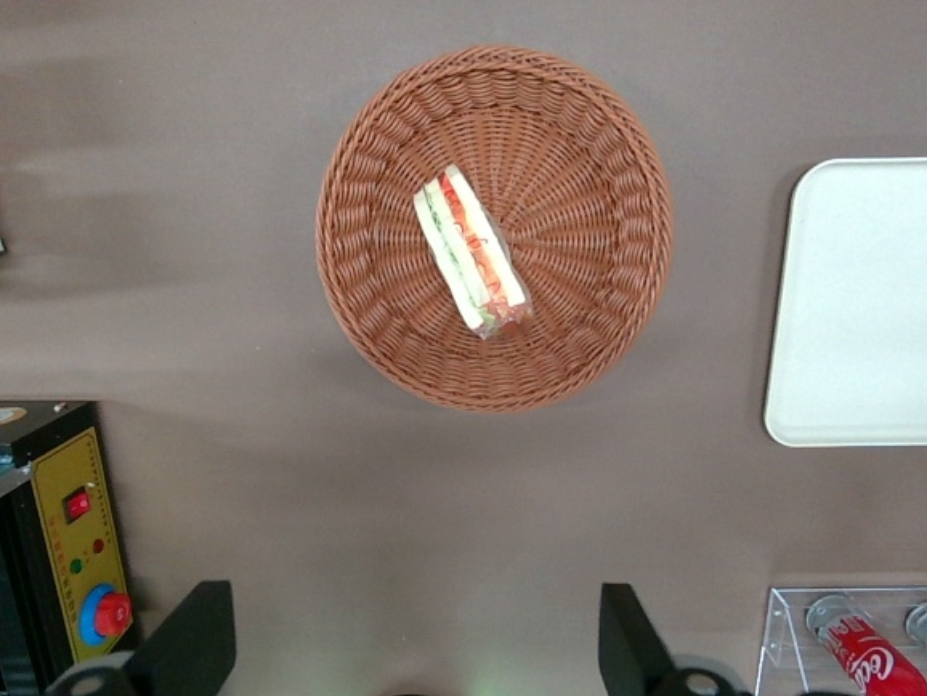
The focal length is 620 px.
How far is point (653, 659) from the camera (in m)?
0.11
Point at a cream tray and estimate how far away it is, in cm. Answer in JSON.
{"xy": [881, 307], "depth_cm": 57.1}
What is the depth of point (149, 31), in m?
0.52
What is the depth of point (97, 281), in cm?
58.4
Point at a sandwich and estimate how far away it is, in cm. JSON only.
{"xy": [470, 254], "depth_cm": 47.5}
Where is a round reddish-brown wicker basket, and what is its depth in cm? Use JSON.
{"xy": [592, 210], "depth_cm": 54.1}
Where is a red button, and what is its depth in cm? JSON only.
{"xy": [98, 546], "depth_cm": 61.6}
